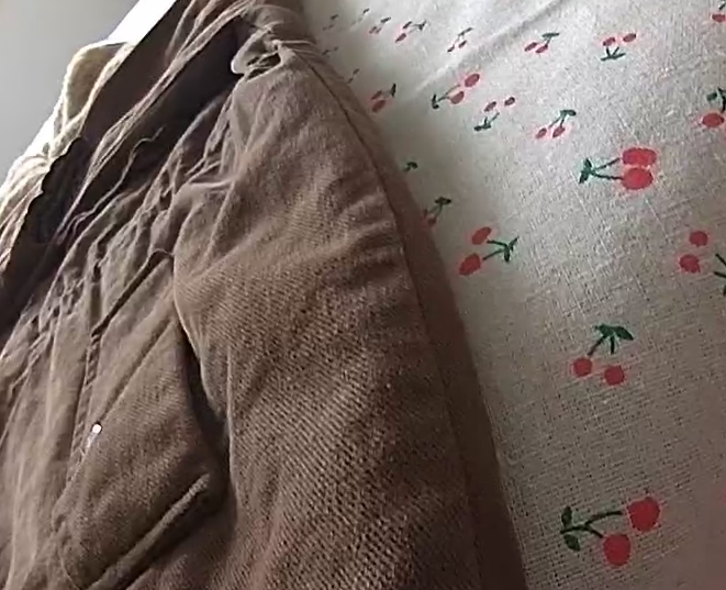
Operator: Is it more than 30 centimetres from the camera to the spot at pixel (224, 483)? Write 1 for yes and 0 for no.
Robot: 0
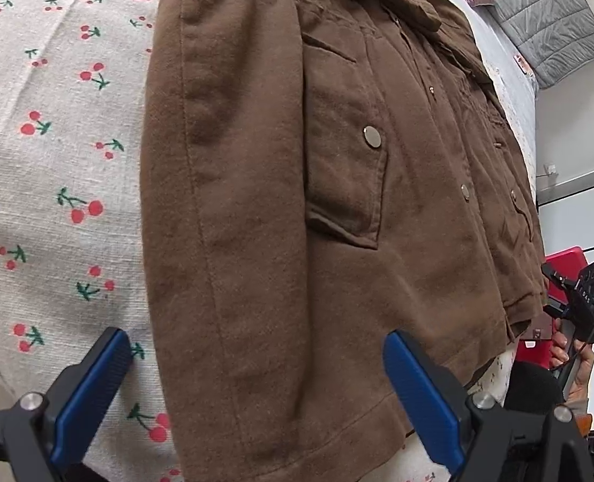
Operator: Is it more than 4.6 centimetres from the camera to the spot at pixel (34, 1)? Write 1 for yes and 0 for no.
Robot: 1
